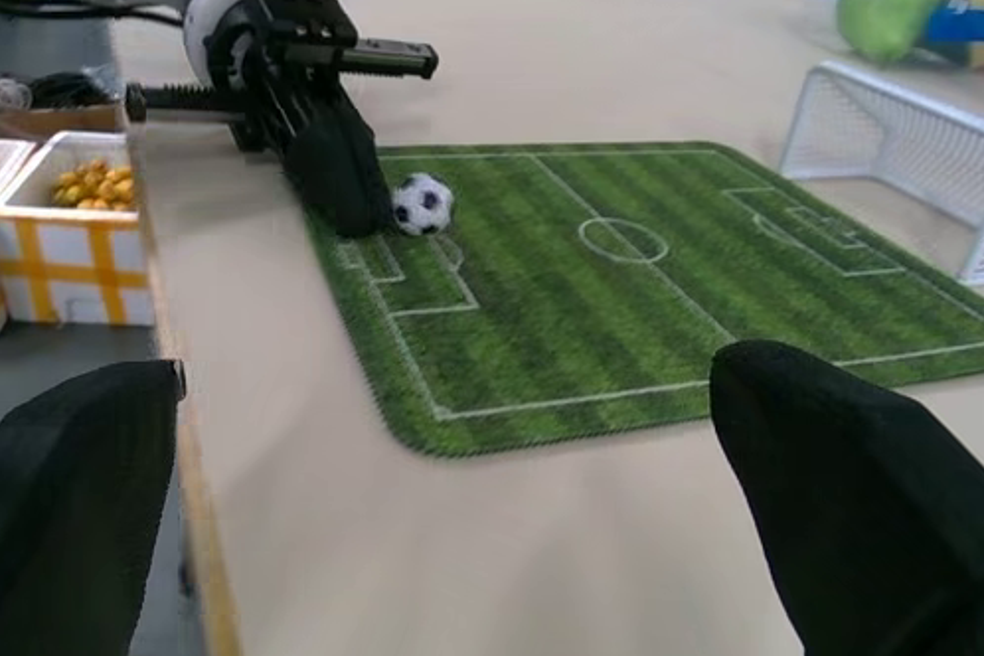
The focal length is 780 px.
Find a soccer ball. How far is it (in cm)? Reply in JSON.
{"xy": [423, 200], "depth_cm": 28.3}
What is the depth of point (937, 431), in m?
0.069
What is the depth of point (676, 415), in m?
0.206
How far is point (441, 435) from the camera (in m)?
0.192
